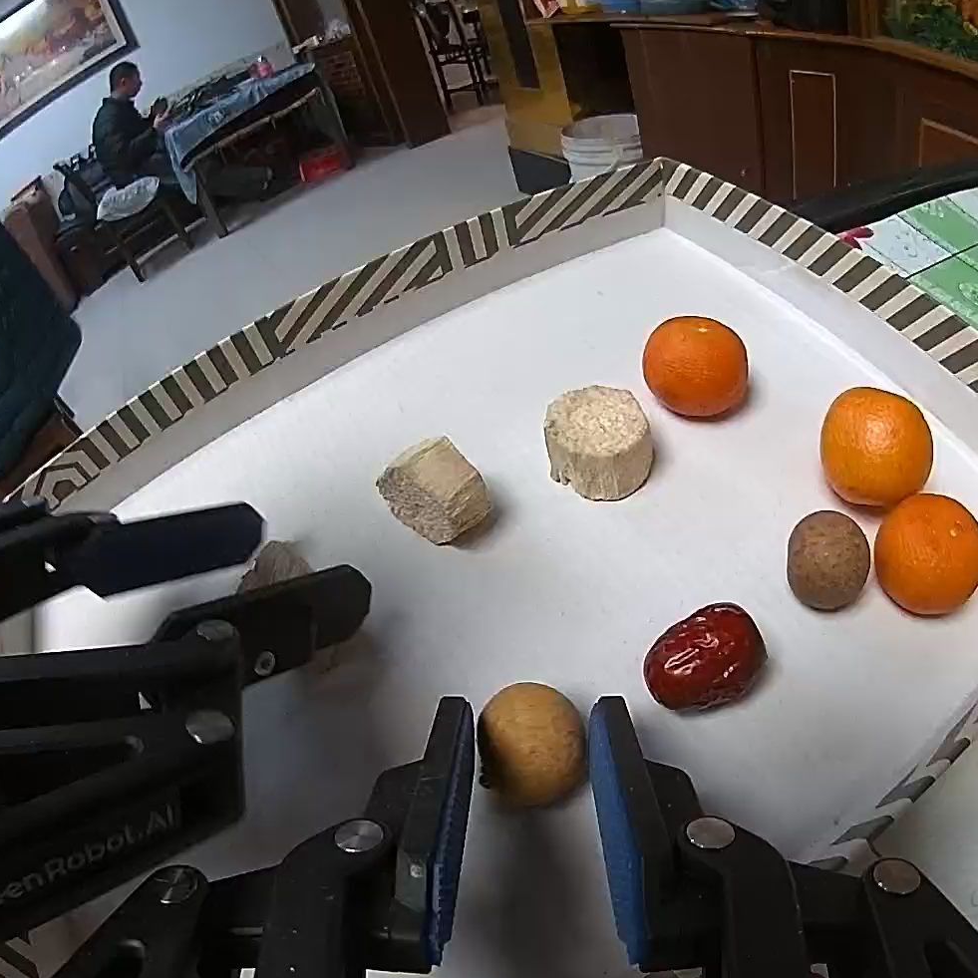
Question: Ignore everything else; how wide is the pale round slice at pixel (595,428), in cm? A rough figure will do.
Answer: 3 centimeters

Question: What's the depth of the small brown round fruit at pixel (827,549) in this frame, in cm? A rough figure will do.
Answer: 13 centimeters

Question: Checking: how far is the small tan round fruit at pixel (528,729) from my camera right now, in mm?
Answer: 116 millimeters

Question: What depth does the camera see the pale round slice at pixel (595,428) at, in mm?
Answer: 164 millimeters

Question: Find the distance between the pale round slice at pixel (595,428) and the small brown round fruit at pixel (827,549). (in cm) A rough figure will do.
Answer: 7 centimeters

